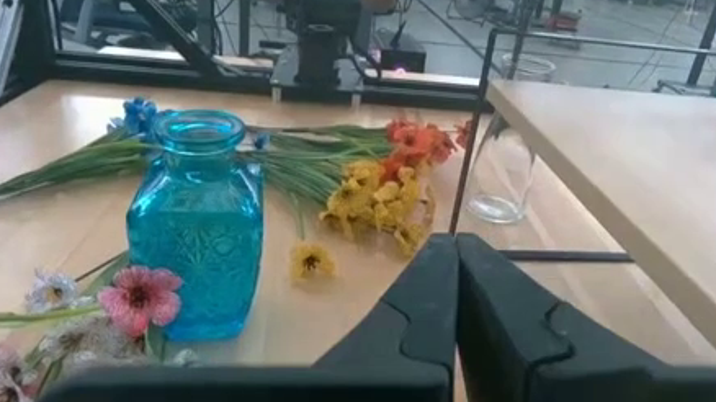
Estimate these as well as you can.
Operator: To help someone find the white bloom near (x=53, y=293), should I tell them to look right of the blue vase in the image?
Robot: no
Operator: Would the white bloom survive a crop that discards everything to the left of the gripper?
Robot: no
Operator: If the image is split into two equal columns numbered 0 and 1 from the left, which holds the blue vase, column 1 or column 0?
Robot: column 0
